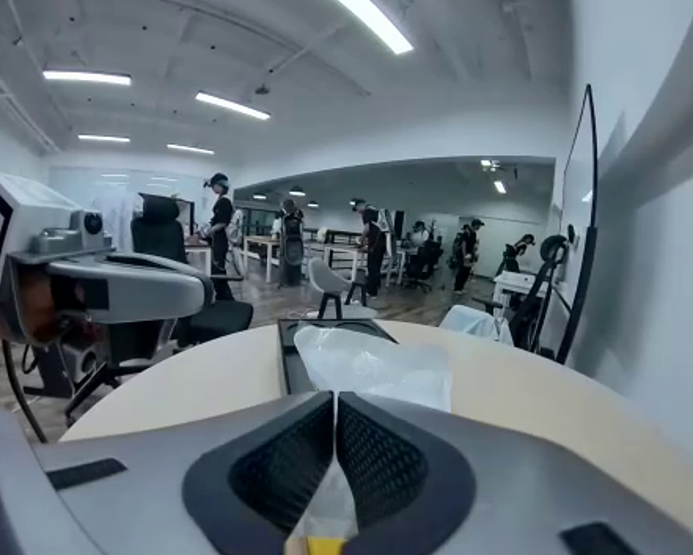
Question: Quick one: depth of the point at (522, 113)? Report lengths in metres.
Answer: around 2.035 metres

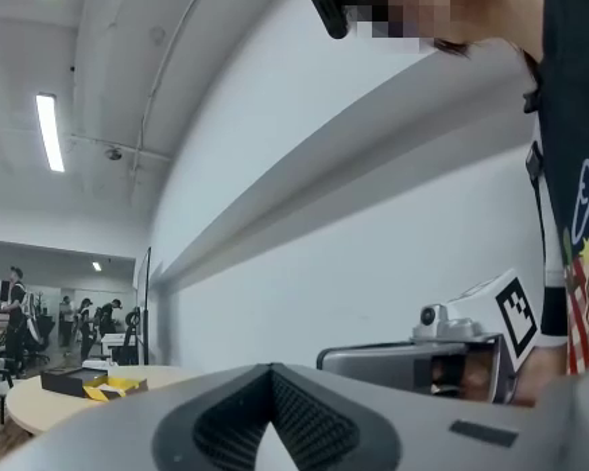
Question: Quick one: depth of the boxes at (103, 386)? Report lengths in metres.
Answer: around 0.473 metres

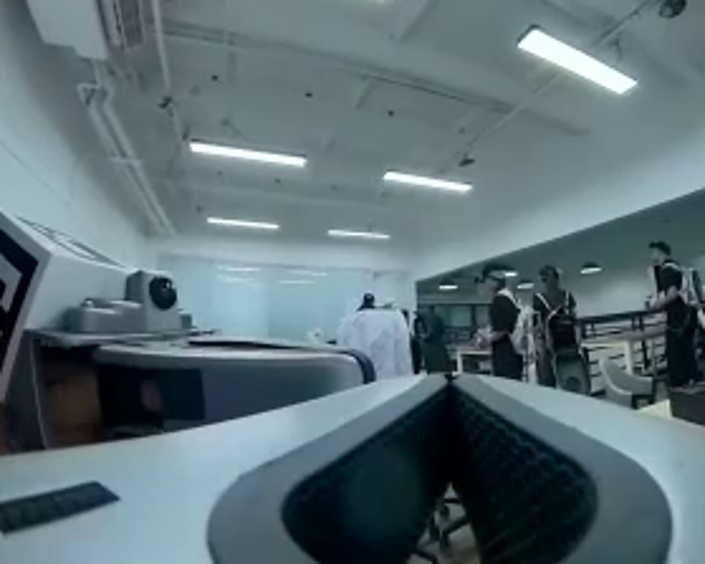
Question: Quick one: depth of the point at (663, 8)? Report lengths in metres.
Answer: around 1.440 metres

